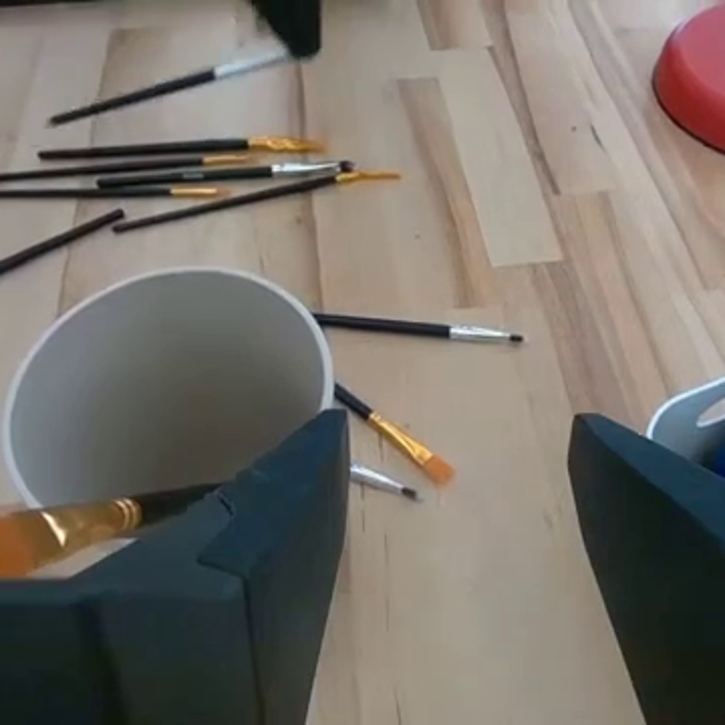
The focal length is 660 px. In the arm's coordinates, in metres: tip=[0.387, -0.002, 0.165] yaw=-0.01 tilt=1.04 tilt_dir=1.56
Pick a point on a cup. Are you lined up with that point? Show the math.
Cup: at (164, 387)
Spot straight below the gripper: (437, 702)
Gap right in the image ~ -0.091 m
Gap up in the image ~ 0.076 m
Image right, in the arm's axes = (cos(yaw), sin(yaw)) = (cos(-0.01), sin(-0.01)) = (1.000, -0.010)
Image up, in the arm's axes = (-sin(yaw), cos(yaw)) = (0.010, 1.000)
Move = gap right * image right + gap up * image up = -0.091 * (1.000, -0.010) + 0.076 * (0.010, 1.000) = (-0.090, 0.077) m
Goal = tip + move = (0.387, -0.002) + (-0.090, 0.077) = (0.297, 0.075) m
Distance to move = sqrt((-0.090)**2 + 0.077**2) = 0.118 m
Lined up (within 0.02 m)? 0.118 >= 0.02, so no
